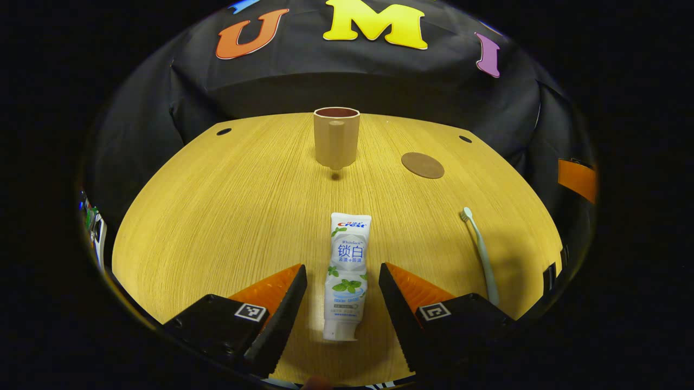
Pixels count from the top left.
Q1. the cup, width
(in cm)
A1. 6.9

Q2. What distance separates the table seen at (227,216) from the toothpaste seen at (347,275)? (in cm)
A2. 18.1

